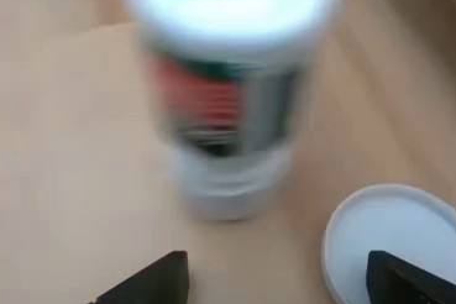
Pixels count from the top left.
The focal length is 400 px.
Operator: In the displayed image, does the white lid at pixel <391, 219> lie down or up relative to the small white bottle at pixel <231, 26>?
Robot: Down.
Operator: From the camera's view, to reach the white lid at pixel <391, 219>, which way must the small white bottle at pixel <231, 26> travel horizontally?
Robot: Right.
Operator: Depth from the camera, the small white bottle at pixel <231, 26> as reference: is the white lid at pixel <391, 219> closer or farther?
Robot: Farther.
